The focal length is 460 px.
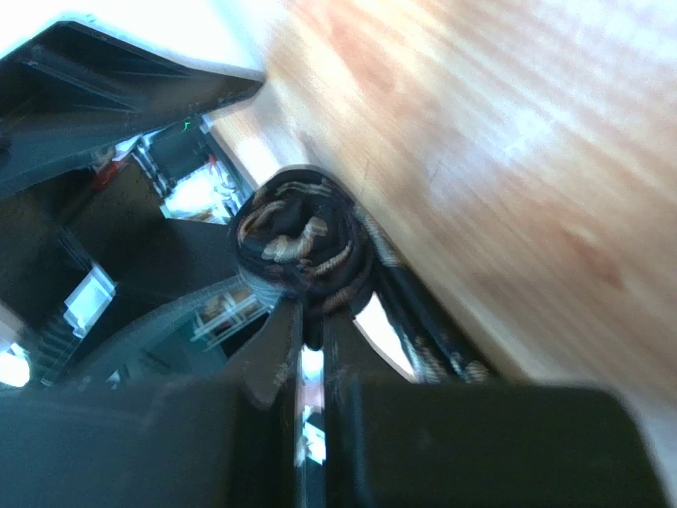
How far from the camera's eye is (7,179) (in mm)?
131

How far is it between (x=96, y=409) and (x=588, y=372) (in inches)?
2.87

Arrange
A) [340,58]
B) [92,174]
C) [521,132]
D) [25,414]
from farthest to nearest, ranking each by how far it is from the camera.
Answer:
[92,174], [340,58], [521,132], [25,414]

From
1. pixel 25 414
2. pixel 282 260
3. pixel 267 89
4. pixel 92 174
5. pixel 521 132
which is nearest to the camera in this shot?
pixel 25 414

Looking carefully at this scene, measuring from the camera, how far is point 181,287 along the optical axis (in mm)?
200

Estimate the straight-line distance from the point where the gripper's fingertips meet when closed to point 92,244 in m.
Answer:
0.11

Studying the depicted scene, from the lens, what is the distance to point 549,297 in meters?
0.07

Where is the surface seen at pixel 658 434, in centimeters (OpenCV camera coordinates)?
(4.7, 2.6, 6.8)

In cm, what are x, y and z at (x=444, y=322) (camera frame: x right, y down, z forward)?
(2.7, 1.8, 12.0)

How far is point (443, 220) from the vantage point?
0.09 m

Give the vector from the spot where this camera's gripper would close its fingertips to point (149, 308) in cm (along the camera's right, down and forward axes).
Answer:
(-7.6, 0.7, 4.7)

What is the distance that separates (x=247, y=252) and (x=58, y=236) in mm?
96

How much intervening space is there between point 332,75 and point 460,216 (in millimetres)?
42

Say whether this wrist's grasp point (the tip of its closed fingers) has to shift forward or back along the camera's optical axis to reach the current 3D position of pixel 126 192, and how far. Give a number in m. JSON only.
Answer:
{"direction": "forward", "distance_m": 0.059}

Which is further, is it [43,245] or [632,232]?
[43,245]

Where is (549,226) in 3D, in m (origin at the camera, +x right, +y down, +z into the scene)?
(0.028, -0.004, 0.062)

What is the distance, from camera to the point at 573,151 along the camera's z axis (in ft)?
0.16

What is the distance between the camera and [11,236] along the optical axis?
0.532 ft

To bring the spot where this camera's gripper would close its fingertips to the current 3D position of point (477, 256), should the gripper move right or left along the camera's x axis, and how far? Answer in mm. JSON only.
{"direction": "right", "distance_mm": 34}

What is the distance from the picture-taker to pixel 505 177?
0.210 feet

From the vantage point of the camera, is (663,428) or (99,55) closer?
(663,428)

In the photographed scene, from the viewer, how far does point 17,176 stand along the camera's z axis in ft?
0.43

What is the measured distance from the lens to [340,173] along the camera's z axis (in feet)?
0.46

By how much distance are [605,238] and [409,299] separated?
0.08 meters

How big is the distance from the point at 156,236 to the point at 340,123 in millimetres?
151
